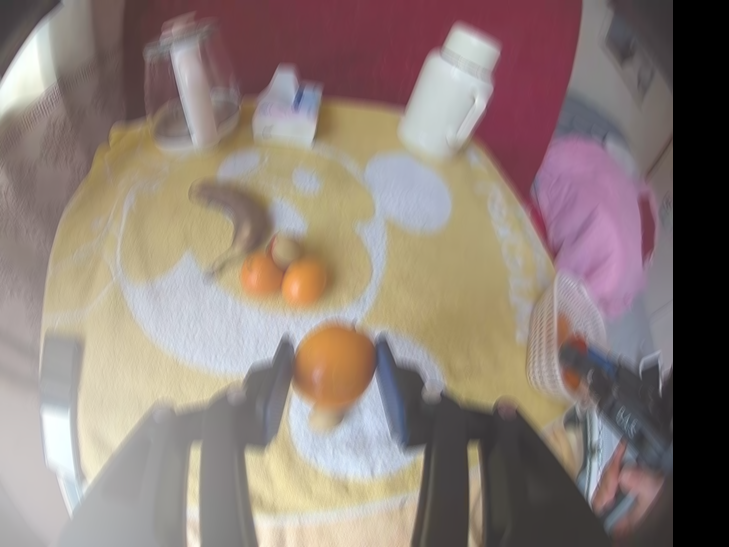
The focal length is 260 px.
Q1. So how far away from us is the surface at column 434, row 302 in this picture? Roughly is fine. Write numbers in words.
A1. twenty-seven centimetres

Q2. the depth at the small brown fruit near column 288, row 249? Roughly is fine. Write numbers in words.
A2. twenty-two centimetres

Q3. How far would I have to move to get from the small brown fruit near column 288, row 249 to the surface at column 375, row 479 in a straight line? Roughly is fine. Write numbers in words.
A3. twenty-two centimetres

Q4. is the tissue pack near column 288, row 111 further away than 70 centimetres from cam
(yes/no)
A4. no

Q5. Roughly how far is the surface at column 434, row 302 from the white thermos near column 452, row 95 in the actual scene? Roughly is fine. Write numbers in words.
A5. thirty-one centimetres

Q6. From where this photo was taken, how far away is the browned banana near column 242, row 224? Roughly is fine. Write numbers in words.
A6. twenty-five centimetres

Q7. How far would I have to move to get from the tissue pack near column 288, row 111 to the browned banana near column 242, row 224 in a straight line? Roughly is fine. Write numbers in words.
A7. nineteen centimetres

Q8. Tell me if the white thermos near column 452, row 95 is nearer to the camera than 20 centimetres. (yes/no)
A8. no

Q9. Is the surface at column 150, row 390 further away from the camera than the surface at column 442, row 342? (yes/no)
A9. no

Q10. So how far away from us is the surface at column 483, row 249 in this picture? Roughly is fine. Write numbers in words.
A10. thirty-two centimetres

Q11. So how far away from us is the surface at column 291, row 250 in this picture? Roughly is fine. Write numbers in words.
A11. twenty-two centimetres

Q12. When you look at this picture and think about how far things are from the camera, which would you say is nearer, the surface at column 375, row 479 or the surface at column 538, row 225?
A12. the surface at column 375, row 479

